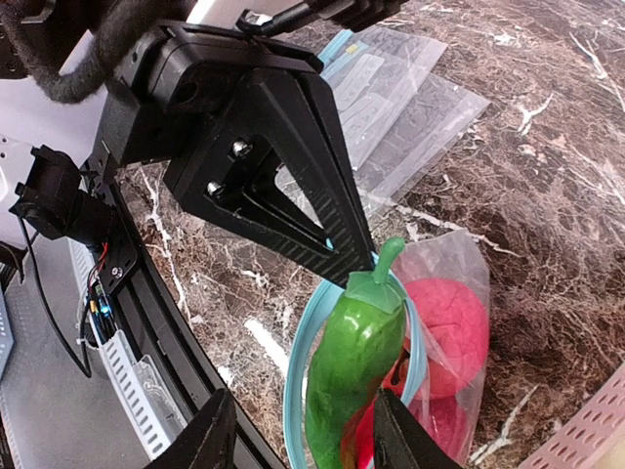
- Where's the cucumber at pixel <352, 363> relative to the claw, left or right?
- Right for the cucumber at pixel <352, 363>.
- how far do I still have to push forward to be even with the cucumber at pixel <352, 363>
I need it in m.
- Roughly 0.010 m.
